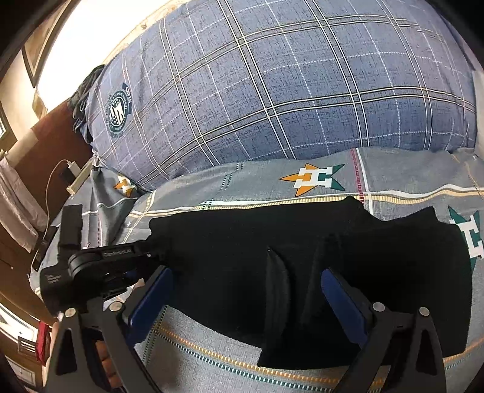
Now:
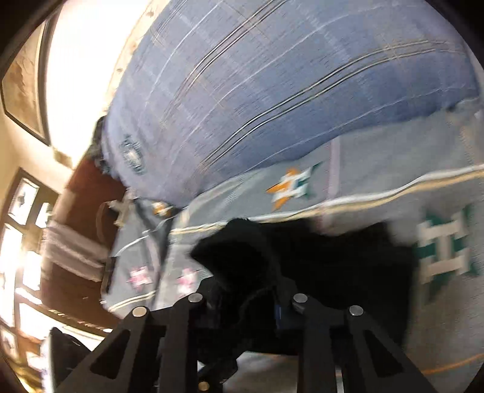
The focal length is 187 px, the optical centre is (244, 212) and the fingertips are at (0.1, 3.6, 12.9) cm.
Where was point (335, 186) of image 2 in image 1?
[367, 183]
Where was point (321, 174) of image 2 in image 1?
[346, 173]
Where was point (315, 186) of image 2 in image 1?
[341, 182]
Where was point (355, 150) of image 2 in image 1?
[379, 160]
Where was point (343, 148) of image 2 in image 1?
[367, 156]
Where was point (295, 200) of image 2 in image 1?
[322, 190]
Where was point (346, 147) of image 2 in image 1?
[369, 155]
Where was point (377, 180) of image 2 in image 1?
[407, 184]
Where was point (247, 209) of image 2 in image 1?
[256, 193]
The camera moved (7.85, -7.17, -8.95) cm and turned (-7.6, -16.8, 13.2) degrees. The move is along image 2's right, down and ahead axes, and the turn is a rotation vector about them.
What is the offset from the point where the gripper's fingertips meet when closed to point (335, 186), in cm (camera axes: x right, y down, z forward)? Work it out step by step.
Match in image 1: (367, 183)
Lens distortion: too large to triangulate
Depth by eye: about 23.8 cm
Right of the camera: about 12.7 cm
Down from the camera: about -3.6 cm
From the fingertips = (right, down, depth) - fingertips = (12.7, -3.6, 23.8) - (0.1, 3.6, 12.9) = (12.6, -7.2, 10.9) cm
Between the fingers? no
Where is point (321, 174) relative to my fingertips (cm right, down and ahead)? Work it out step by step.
Match in image 1: (346, 173)
Lens distortion: too large to triangulate
Depth by eye: about 27.2 cm
Right of the camera: about 12.1 cm
Down from the camera: about -6.0 cm
From the fingertips = (right, down, depth) - fingertips = (12.1, -6.0, 27.2) - (0.1, 3.6, 12.9) = (12.0, -9.6, 14.3) cm
Between the fingers? no
